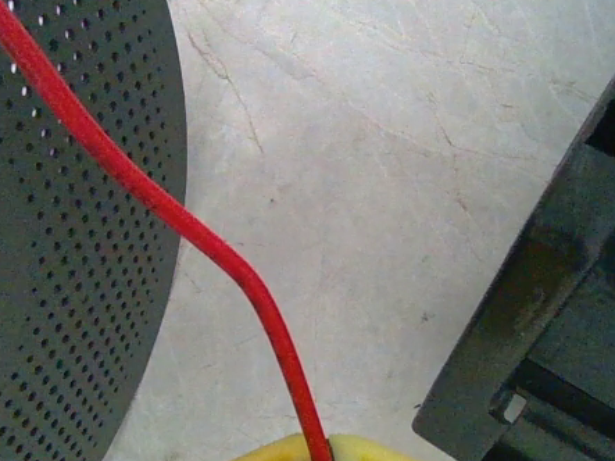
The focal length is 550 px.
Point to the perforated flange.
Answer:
(15, 271)

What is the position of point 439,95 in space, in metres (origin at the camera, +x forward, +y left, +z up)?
(0.157, -0.038, 0.038)

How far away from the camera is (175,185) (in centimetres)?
15.8

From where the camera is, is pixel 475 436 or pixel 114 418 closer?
pixel 475 436

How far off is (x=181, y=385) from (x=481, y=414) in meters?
0.097

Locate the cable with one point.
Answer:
(154, 195)

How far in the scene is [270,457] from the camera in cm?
8.0

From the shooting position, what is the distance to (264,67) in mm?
173

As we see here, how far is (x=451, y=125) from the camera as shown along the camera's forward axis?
0.506 feet

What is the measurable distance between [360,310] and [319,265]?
17 millimetres

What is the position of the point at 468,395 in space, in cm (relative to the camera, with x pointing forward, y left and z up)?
(9.5, -2.9, -2.9)

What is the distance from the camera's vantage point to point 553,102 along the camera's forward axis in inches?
5.81

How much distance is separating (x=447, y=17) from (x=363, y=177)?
0.172 ft

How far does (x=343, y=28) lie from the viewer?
0.552ft

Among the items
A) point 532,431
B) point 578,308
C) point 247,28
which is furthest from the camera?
point 247,28

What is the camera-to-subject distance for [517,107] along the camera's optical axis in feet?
0.492

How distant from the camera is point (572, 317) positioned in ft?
0.431

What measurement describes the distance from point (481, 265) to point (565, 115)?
4.6cm

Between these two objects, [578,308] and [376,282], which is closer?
[578,308]
